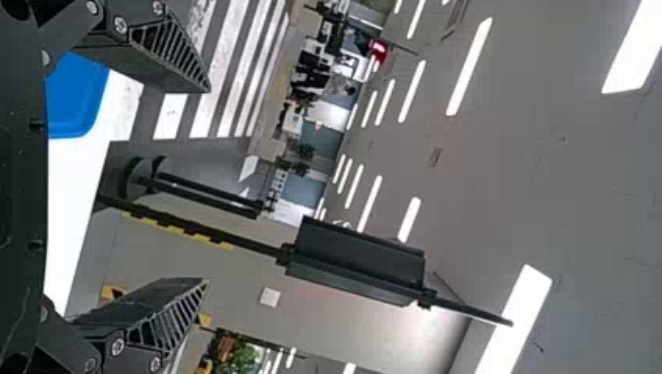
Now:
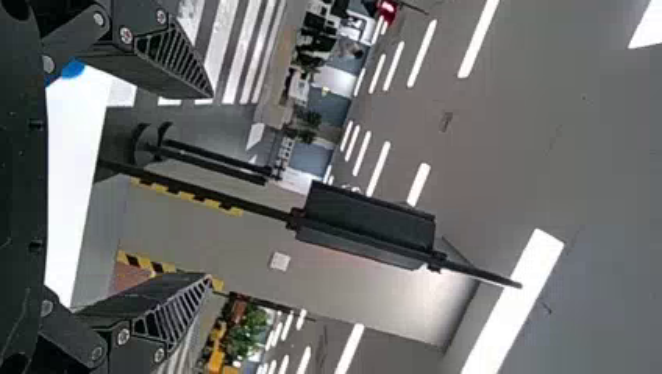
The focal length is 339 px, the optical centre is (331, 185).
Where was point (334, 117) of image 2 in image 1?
[328, 150]
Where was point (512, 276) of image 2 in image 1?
[503, 314]
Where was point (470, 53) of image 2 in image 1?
[458, 92]
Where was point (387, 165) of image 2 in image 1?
[379, 199]
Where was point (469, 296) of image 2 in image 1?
[461, 334]
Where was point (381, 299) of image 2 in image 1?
[372, 337]
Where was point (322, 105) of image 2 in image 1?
[315, 138]
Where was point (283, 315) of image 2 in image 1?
[272, 353]
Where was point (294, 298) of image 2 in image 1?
[283, 335]
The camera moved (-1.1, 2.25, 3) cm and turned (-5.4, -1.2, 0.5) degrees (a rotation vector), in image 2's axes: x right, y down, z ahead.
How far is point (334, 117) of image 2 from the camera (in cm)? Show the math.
Match in image 1: (328, 150)
Lens distortion: small
Corrected for the turn = (328, 150) rotated by (5.4, 1.2, -0.5) degrees = (335, 117)
Disparity in x = 335 - 334 = 1 px, too small to triangulate
Depth by eye ≈ 1105.7 cm
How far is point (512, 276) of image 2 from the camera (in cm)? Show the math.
Match in image 1: (503, 314)
Lens distortion: small
Corrected for the turn = (503, 314) rotated by (5.4, 1.2, -0.5) degrees = (508, 278)
Disparity in x = 508 - 512 = -4 px, too small to triangulate
Depth by eye ≈ 228.6 cm
